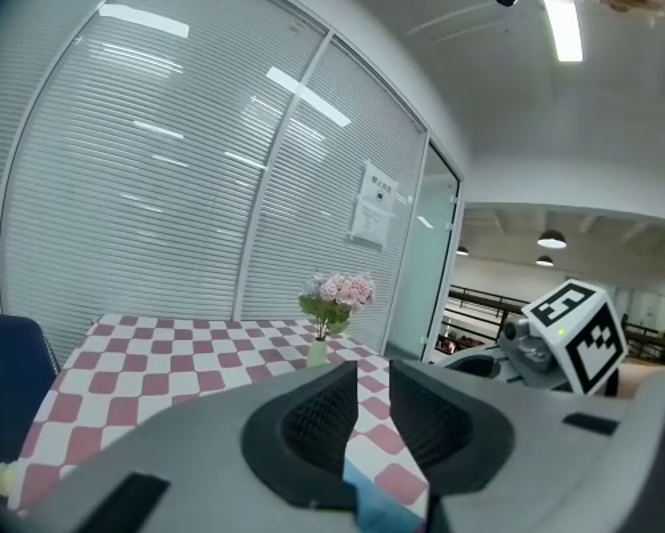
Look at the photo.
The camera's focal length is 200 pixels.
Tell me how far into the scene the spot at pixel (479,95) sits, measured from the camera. 165 cm.
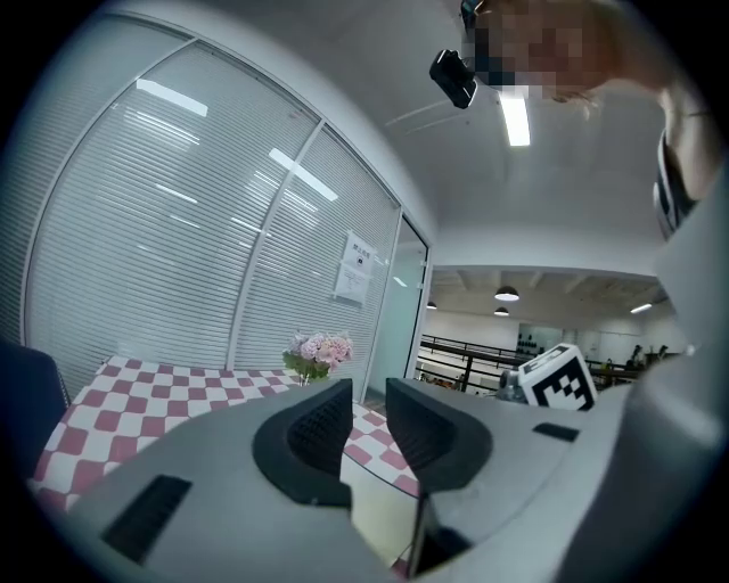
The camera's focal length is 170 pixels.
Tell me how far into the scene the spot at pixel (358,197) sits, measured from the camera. 124 cm.
